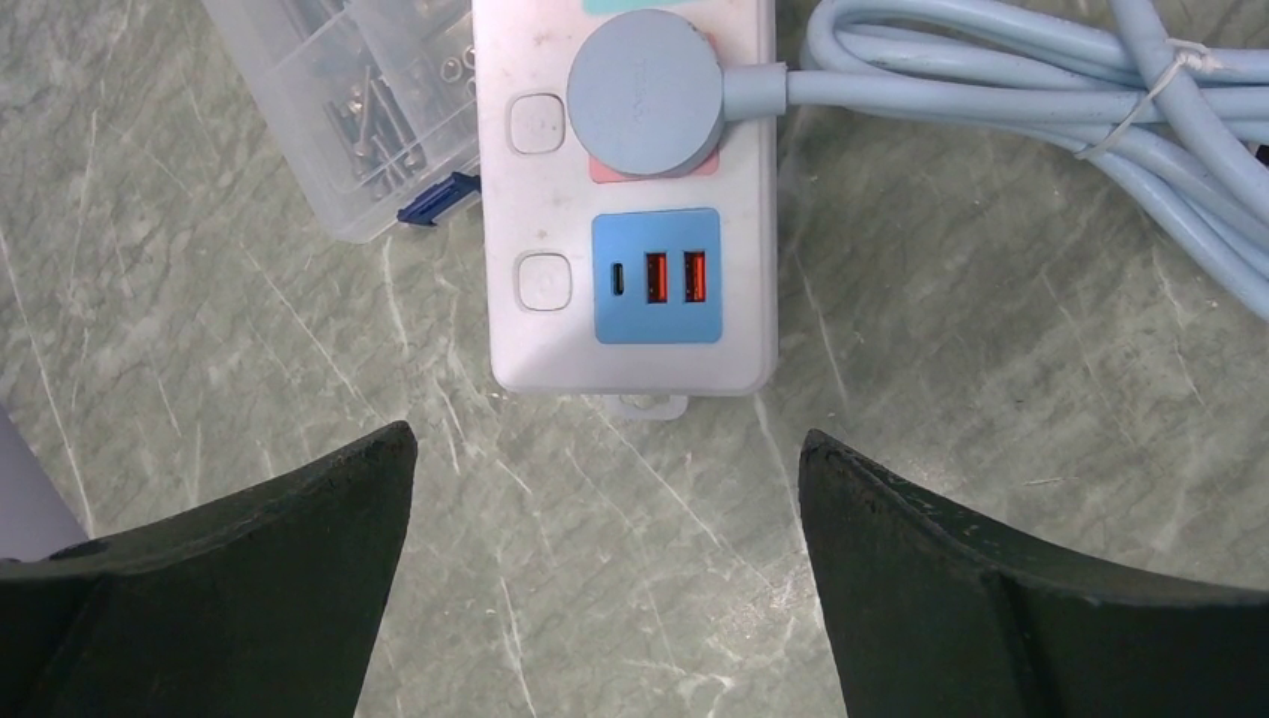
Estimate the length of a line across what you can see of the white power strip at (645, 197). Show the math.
Physical span ≈ 7.7 cm
Opposite edges: (483, 198), (774, 197)
Span in the image = √((774 - 483)² + (198 - 197)²) = 291 px
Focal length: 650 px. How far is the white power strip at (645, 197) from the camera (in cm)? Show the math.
Depth = focal length × physical span / span in the image = 650 × 7.7 / 291 = 17.2 cm
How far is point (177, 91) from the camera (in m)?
0.291
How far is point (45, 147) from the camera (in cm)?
31.6
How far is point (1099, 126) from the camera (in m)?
0.153
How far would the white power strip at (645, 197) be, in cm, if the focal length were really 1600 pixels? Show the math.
Depth = focal length × physical span / span in the image = 1600 × 7.7 / 291 = 42.3 cm
